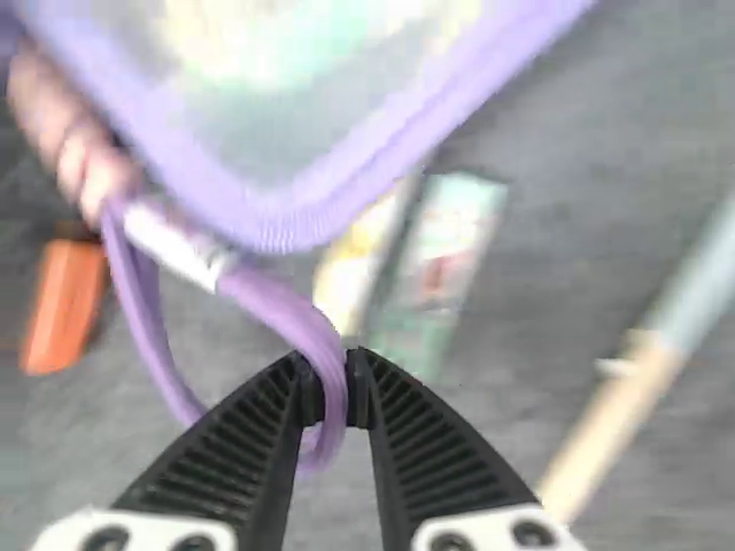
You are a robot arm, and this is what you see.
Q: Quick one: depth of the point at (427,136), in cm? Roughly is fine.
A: Around 16 centimeters.
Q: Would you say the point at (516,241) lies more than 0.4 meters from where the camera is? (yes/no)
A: No.
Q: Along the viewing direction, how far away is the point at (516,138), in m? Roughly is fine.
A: The depth is 0.16 meters.
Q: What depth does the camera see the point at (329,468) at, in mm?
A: Its depth is about 181 millimeters.
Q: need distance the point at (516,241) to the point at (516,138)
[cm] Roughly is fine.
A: ~3 centimeters
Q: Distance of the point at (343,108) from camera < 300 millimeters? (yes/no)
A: Yes.
